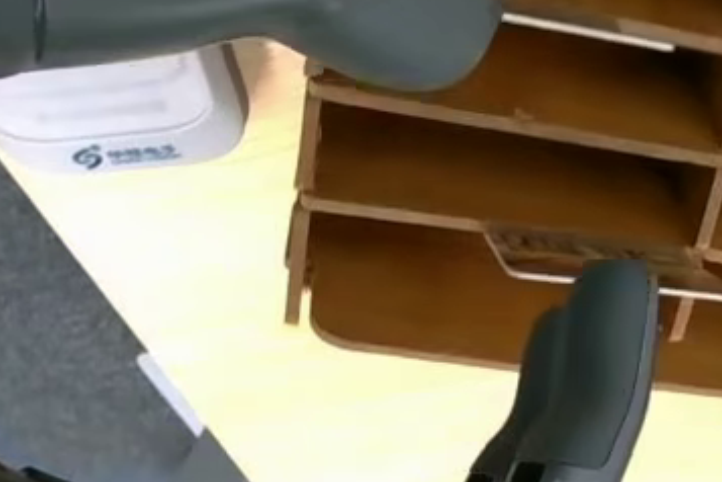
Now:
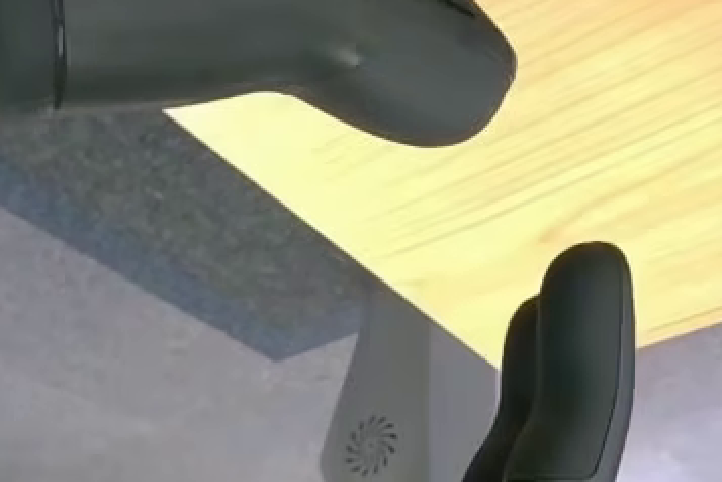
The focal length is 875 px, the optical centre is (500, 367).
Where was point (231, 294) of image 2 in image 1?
[17, 431]
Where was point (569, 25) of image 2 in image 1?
hidden
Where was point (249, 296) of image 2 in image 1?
[36, 437]
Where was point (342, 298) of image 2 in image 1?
[136, 459]
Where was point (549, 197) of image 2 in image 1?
[432, 462]
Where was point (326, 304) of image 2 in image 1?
[117, 461]
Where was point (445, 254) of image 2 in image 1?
out of view
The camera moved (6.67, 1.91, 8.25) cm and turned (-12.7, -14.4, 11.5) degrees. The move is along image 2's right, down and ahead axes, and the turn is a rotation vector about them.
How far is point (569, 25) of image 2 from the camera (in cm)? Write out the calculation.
Same point in image 1: hidden, so can't triangulate
Estimated depth ≈ 34.2 cm
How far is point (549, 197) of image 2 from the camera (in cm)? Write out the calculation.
Same point in image 1: (432, 462)
Lens distortion: small
Corrected for the turn = (432, 462) rotated by (12.7, 14.4, -11.5) degrees = (654, 257)
Disparity in x = 654 - 549 = 105 px
Pixels from centre = 654 - 500 = 154 px
Depth = (focal length * move right - pixels from centre * move ahead) / disparity = (875 * 6.67 - 154 * 8.25) / 105 = (5836.25 - 1270.5) / 105 = 4565.75 / 105 = 43.5 cm
